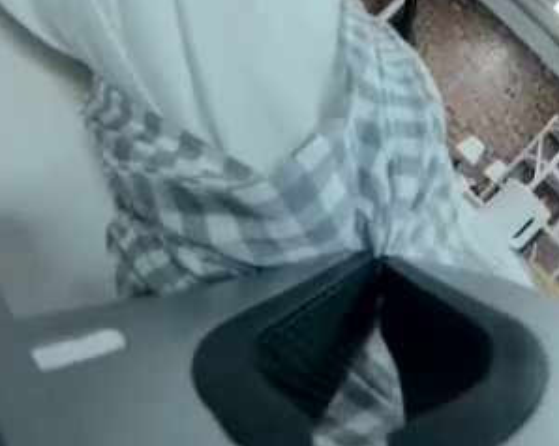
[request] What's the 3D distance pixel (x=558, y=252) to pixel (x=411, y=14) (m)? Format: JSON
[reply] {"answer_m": 3.37}
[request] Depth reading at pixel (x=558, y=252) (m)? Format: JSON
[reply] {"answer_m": 2.35}
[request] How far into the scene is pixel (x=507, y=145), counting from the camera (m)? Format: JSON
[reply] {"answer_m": 2.21}
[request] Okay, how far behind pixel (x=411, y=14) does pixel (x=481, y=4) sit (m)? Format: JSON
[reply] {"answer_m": 1.08}
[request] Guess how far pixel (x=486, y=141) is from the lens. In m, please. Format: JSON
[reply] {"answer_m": 2.29}
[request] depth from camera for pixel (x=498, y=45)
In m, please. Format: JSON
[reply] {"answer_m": 1.86}
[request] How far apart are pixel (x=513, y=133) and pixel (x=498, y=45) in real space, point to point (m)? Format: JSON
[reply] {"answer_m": 0.98}
